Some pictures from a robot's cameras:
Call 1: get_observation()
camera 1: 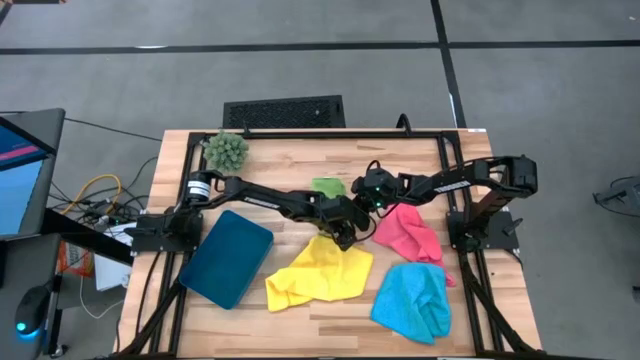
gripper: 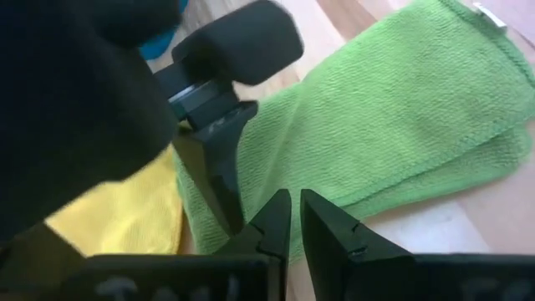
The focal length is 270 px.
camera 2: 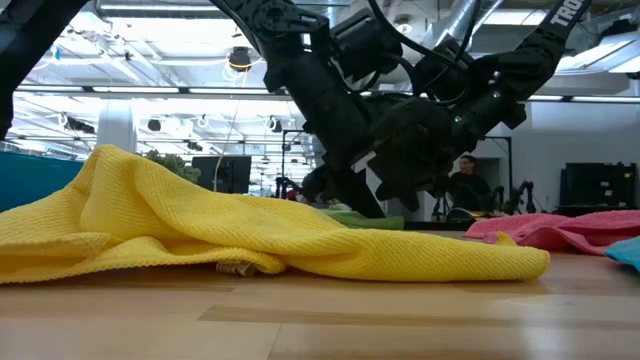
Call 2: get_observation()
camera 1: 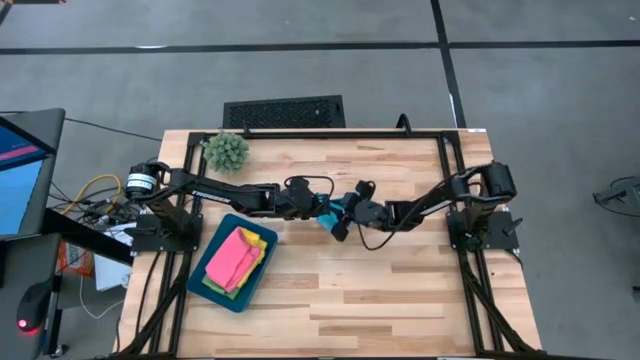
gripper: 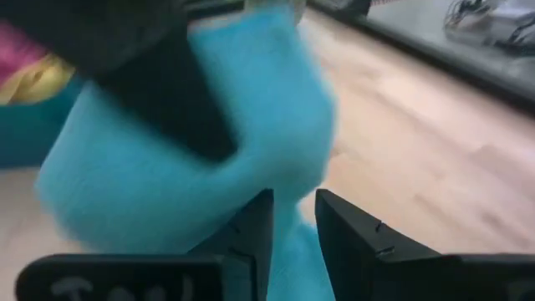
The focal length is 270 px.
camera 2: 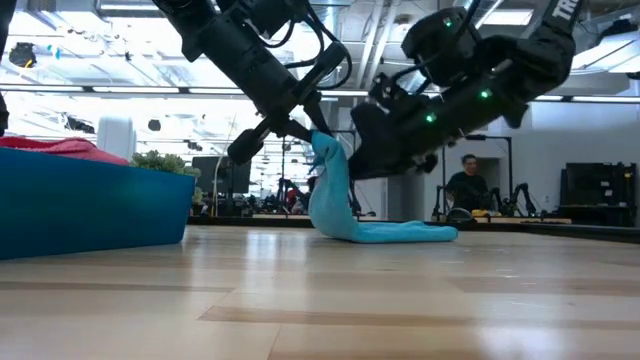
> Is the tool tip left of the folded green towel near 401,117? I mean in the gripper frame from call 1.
yes
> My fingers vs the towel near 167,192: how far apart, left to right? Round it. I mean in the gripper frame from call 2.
left 4 cm
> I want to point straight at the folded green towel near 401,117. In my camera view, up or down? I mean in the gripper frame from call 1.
up
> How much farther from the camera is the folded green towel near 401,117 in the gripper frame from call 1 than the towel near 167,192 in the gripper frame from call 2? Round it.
6 cm
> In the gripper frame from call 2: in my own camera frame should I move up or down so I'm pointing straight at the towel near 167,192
up
